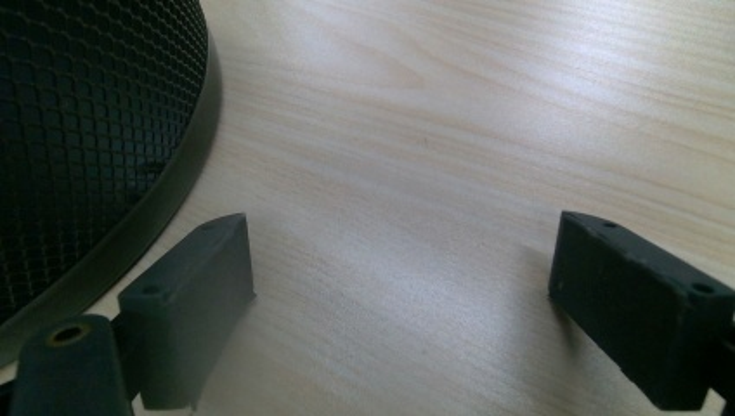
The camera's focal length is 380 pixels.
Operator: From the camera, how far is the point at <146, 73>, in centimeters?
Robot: 10.2 centimeters, roughly.
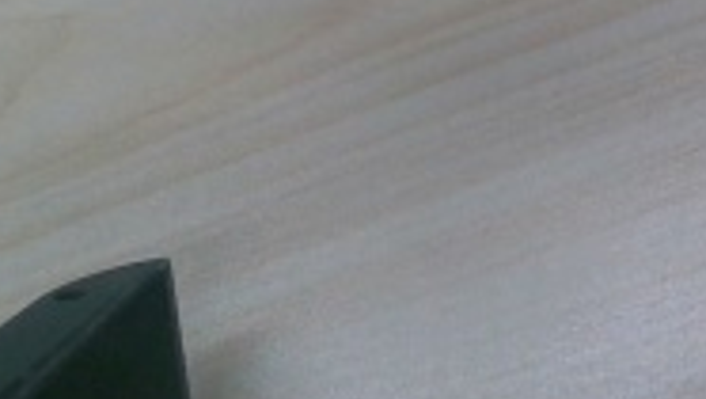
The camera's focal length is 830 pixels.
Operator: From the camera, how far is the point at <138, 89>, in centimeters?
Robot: 14.6 centimeters, roughly.
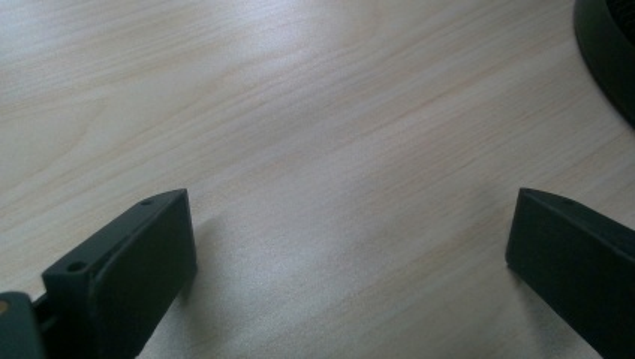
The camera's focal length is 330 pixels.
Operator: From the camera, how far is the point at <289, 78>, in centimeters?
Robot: 14.6 centimeters, roughly.
